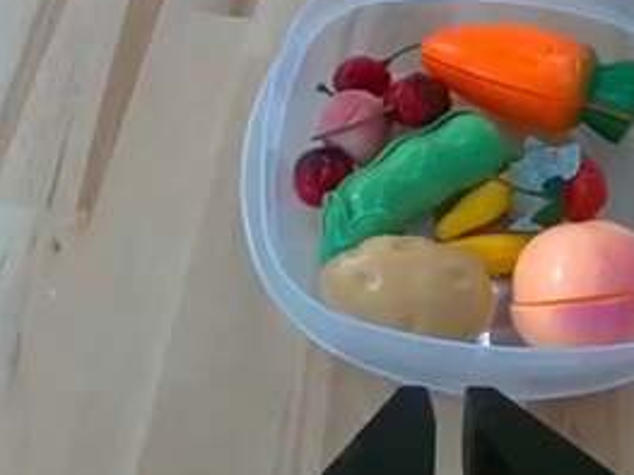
the spot at pixel (485, 413) or the spot at pixel (167, 473) in front ... The spot at pixel (485, 413).
Distance (the spot at pixel (447, 355), the spot at pixel (548, 285)) ... 0.043 metres.
the spot at pixel (442, 242) z-depth ... 0.299 metres.
which nearer the spot at pixel (548, 285) vs the spot at pixel (350, 126) ... The spot at pixel (548, 285).
distance from camera to the spot at pixel (194, 278) ... 0.313 metres.
the spot at pixel (485, 413)–the spot at pixel (442, 242) distance ... 0.209 metres.
